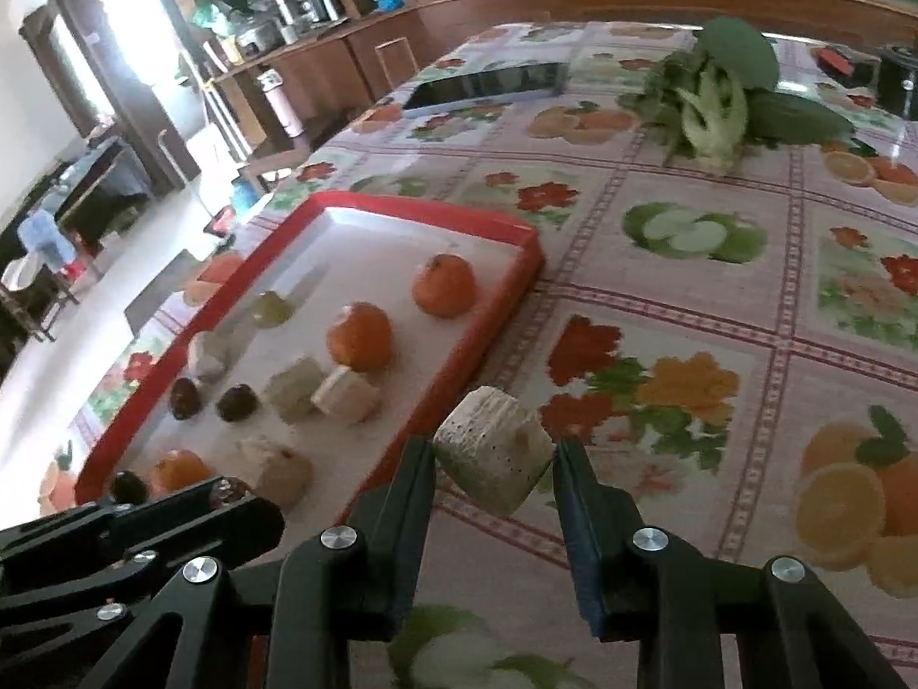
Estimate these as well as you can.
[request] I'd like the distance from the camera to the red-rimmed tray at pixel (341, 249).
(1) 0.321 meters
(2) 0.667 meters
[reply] (1)
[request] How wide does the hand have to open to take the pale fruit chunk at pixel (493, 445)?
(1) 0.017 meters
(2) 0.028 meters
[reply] (2)
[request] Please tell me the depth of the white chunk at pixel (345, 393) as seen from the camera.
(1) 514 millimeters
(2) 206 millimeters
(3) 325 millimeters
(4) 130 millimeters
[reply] (2)
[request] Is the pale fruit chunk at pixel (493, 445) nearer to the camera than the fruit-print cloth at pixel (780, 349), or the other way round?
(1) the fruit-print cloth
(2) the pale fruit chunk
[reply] (2)
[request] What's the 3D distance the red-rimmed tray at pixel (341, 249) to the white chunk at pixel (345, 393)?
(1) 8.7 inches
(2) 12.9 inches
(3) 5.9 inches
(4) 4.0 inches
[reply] (3)
